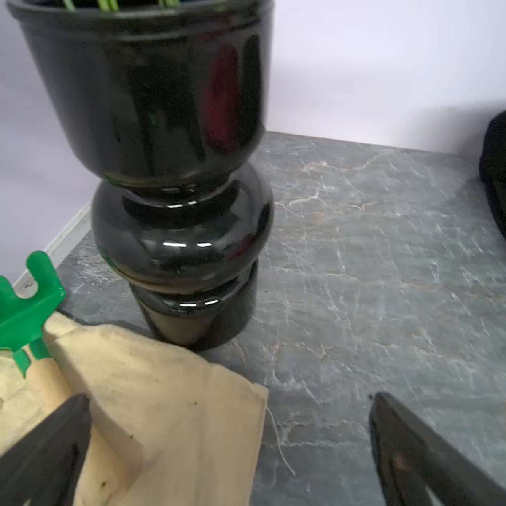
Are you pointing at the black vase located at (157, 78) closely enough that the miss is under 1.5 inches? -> no
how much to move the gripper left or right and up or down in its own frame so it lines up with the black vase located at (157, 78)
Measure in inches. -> The alignment correction needed for the black vase located at (157, 78) in the end effector's frame is 0.8 inches to the left and 3.6 inches up.
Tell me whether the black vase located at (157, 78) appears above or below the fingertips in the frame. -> The black vase located at (157, 78) appears above the fingertips in the frame.
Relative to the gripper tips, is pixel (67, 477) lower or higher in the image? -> Pixel (67, 477) is lower in the image.
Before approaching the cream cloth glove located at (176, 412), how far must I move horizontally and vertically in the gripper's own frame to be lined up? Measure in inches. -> It's 1.1 inches to the left and 2.9 inches down.
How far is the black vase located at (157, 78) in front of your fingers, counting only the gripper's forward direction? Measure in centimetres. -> Estimated 3.4 centimetres.
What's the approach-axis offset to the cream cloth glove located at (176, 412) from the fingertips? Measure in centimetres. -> 5.0 centimetres along the approach axis.
